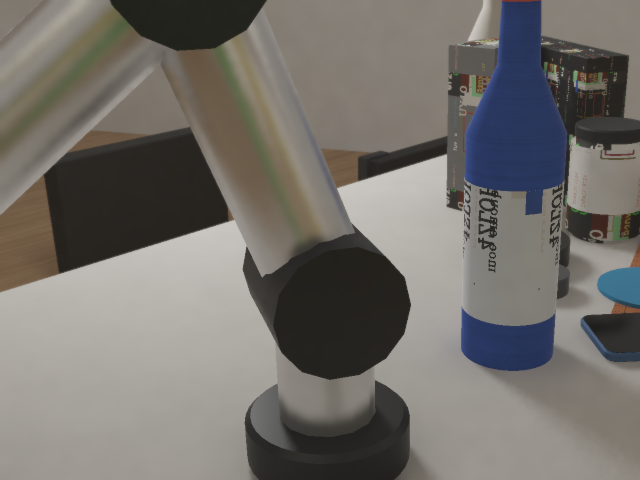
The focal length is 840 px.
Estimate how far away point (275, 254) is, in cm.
48.9
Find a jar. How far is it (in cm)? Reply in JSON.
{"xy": [604, 180], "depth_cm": 90.2}
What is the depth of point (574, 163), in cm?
92.5
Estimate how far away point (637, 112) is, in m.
3.37
